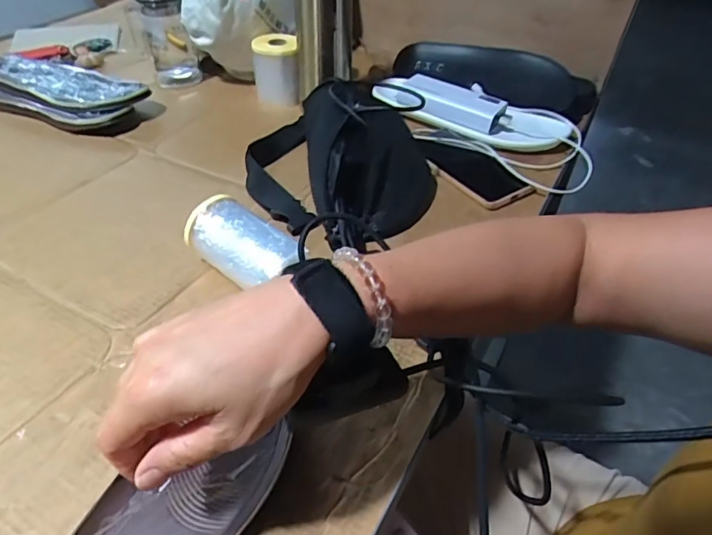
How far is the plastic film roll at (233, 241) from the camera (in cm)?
46.7
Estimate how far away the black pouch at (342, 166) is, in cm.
59.0
